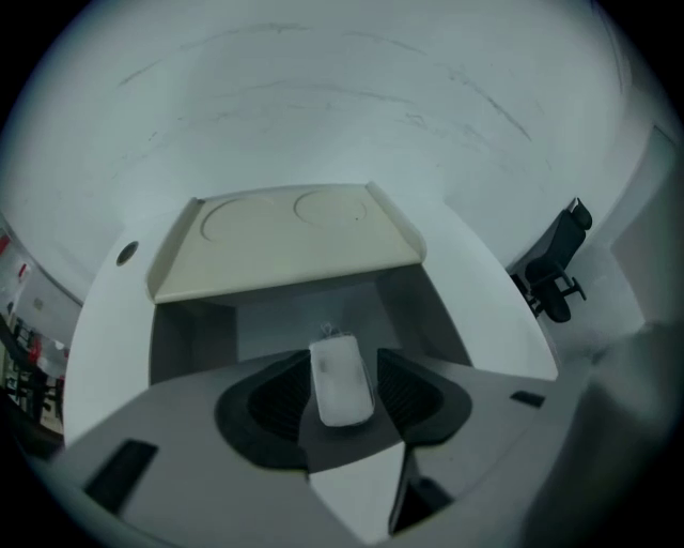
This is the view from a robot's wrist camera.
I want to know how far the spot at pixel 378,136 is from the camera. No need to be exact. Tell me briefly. Looking through the camera, the spot at pixel 378,136 is about 0.24 metres away.
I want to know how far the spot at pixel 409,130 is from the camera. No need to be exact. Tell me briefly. Looking through the camera, the spot at pixel 409,130 is about 0.24 metres away.
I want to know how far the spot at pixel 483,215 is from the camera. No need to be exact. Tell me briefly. Looking through the camera, the spot at pixel 483,215 is about 0.49 metres away.
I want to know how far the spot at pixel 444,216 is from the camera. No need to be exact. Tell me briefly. Looking through the camera, the spot at pixel 444,216 is about 0.30 metres away.
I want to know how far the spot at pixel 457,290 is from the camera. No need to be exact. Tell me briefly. Looking through the camera, the spot at pixel 457,290 is about 0.17 metres away.
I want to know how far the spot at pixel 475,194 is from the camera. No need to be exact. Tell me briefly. Looking through the camera, the spot at pixel 475,194 is about 0.40 metres away.
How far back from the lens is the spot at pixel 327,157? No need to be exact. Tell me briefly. Relative to the camera, the spot at pixel 327,157 sits at a depth of 0.26 metres.
